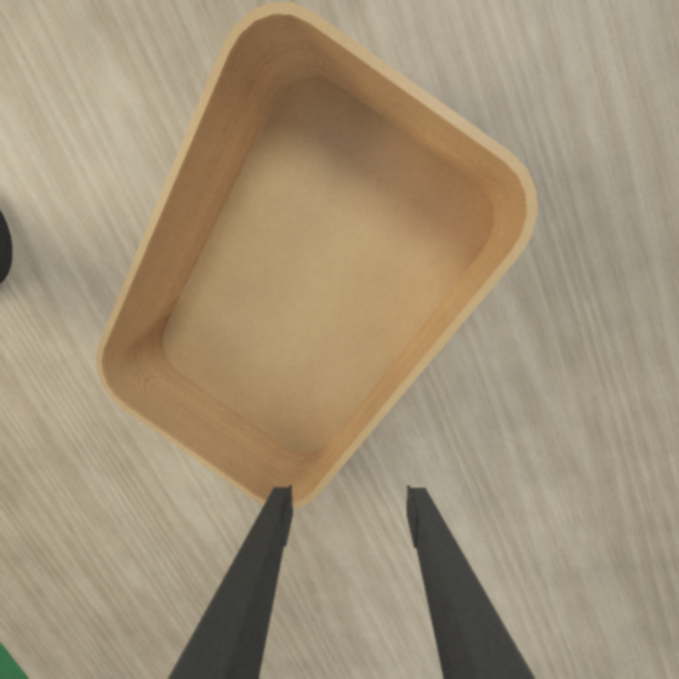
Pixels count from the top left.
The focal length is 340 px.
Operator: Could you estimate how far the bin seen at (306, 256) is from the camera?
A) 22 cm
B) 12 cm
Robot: A) 22 cm
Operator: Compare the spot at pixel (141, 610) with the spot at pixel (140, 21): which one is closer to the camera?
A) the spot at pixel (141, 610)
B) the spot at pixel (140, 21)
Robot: B) the spot at pixel (140, 21)
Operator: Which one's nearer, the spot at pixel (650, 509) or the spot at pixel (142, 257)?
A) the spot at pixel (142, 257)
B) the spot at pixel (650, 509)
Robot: A) the spot at pixel (142, 257)
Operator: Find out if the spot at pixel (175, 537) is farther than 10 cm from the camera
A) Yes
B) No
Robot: A) Yes
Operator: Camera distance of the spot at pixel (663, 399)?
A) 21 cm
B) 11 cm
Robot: A) 21 cm
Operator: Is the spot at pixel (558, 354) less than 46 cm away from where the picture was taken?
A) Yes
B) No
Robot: A) Yes
